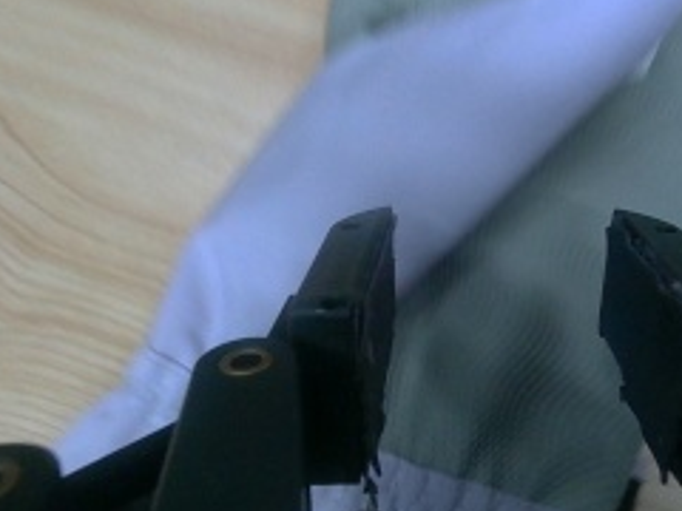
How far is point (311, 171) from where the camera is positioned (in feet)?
0.354

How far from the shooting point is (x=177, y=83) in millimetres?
185

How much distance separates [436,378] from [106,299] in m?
0.095

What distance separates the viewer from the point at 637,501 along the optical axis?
12.6cm

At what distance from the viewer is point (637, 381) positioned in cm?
7.3

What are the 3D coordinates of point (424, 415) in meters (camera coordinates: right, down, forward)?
(0.014, 0.027, 0.103)

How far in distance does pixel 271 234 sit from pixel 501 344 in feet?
0.144

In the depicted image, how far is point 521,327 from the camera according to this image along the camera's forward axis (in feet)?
0.345

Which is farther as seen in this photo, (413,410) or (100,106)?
(100,106)

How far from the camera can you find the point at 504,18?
99 mm

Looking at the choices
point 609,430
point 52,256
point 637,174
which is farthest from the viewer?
point 52,256

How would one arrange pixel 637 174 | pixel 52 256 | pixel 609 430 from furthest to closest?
pixel 52 256 > pixel 637 174 > pixel 609 430

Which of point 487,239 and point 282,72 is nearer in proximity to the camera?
point 487,239

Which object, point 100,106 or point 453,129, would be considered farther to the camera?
point 100,106

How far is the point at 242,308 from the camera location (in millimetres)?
107

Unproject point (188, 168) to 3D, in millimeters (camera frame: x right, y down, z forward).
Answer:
(-40, -24, 175)

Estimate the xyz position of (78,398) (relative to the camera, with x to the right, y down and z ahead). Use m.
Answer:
(-0.060, 0.033, 0.156)

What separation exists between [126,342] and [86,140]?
61 mm

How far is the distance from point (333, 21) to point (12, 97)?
9.5 cm

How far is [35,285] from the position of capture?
16.9 centimetres

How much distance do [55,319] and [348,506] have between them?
0.100 m

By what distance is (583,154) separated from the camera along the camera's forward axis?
0.407 feet

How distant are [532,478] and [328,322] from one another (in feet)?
0.173
